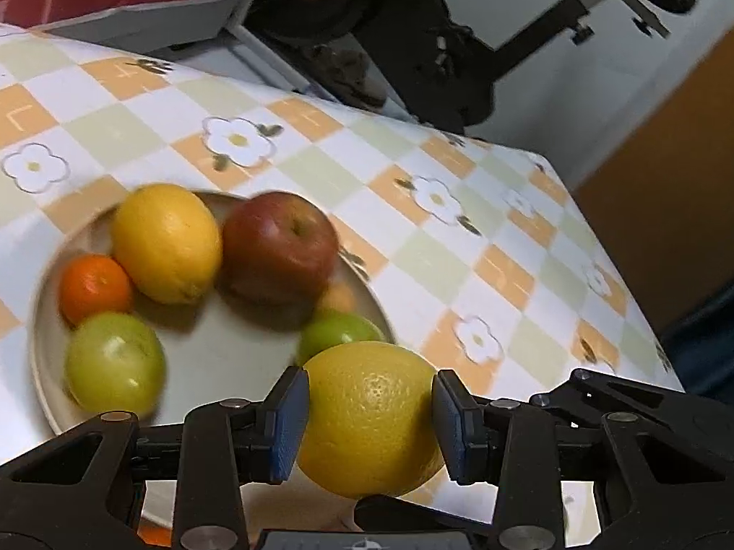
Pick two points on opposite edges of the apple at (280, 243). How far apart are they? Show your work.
Physical size ≈ 6.4 cm
Opposite edges: (265, 308), (292, 194)
Apparent size = √((292 - 265)² + (308 - 194)²) = 117 px
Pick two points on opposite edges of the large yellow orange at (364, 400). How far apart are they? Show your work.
Physical size ≈ 4.9 cm
Opposite edges: (360, 341), (372, 494)
Apparent size = √((372 - 360)² + (494 - 341)²) = 153 px
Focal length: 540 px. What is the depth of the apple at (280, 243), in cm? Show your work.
Distance from the camera = focal length × physical size / apparent size = 540 × 6.4 / 117 = 29.5 cm
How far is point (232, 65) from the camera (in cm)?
128.7
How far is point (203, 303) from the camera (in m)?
0.283
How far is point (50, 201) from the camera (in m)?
0.275
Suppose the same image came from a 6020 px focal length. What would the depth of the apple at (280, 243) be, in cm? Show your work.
Distance from the camera = focal length × physical size / apparent size = 6020 × 6.4 / 117 = 329.3 cm
